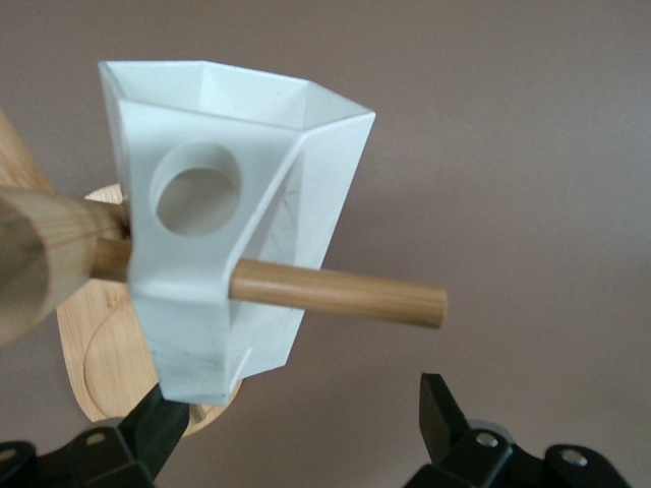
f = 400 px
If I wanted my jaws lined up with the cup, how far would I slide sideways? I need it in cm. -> The left/right gap between the gripper fingers and the cup measures 1.2 cm to the left.
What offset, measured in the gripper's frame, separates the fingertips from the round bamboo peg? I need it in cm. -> The displacement from the fingertips to the round bamboo peg in the end-effector frame is 1.2 cm to the right, 5.8 cm up and 7.0 cm back.
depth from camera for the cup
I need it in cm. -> Relative to the camera, the cup sits at a depth of 8.2 cm.
